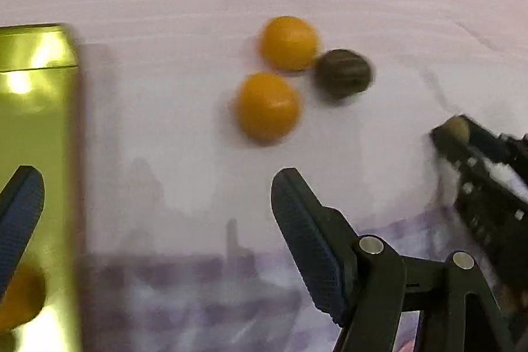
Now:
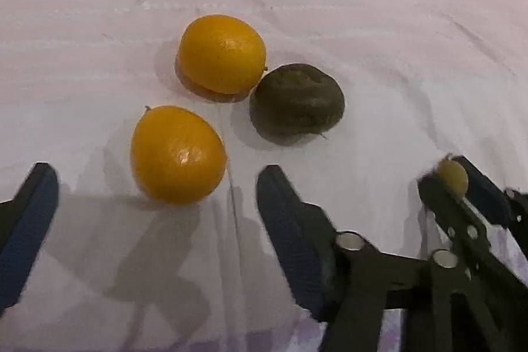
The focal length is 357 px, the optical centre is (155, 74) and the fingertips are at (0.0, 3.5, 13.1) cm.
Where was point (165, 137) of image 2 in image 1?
[264, 87]
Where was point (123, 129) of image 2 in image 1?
[225, 93]
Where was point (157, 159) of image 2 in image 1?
[260, 102]
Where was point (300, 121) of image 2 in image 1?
[347, 88]
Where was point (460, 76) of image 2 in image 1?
[463, 60]
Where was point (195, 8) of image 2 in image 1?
[264, 13]
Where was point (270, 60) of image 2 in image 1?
[322, 47]
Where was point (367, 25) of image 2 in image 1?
[388, 26]
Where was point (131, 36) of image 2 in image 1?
[220, 32]
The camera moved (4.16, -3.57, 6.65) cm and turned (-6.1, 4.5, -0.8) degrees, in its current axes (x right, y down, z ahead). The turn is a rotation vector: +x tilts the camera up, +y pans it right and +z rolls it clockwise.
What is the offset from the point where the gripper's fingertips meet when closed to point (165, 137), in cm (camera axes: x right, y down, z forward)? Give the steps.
Same point in image 1: (264, 87)
Lens distortion: small
With the camera's turn undone = (264, 87) rotated by (6.1, -4.5, 0.8) degrees = (234, 50)
Disparity in y = 50 - 137 = -87 px
Pixels from centre = 50 - 74 = -24 px
Depth = (focal length * move down - pixels from centre * move ahead) / disparity = (357 * (-3.57) - (-24) * 6.65) / (-87) = (-1274.49 - (-159.6)) / (-87) = -1114.89 / (-87) = 12.8 cm
Right of the camera = (x - centre x) * depth / focal length = (165 - 155) * 12.8 / 357 = 0.4 cm
Down from the camera = (y - centre y) * depth / focal length = (137 - 74) * 12.8 / 357 = 2.3 cm
Offset = (right, down, depth) - fingertips = (0.4, 2.3, 12.8) - (0.0, 3.5, 13.1) = (0.4, -1.2, -0.3) cm
Between the fingers? maybe
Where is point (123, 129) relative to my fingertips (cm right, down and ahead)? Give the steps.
Same point in image 1: (225, 93)
Lens distortion: small
With the camera's turn undone = (225, 93) rotated by (6.1, -4.5, 0.8) degrees = (196, 56)
Disparity in x = 196 - 123 = 73 px
Pixels from centre = 196 - 155 = 41 px
Depth = (focal length * move right - pixels from centre * move ahead) / disparity = (357 * 4.16 - 41 * 6.65) / 73 = (1485.12 - 272.65) / 73 = 1212.47 / 73 = 16.6 cm
Right of the camera = (x - centre x) * depth / focal length = (123 - 155) * 16.6 / 357 = -1.5 cm
Down from the camera = (y - centre y) * depth / focal length = (129 - 74) * 16.6 / 357 = 2.6 cm
Offset = (right, down, depth) - fingertips = (-1.5, 2.6, 16.6) - (0.0, 3.5, 13.1) = (-1.5, -0.9, 3.5) cm
Between the fingers? no
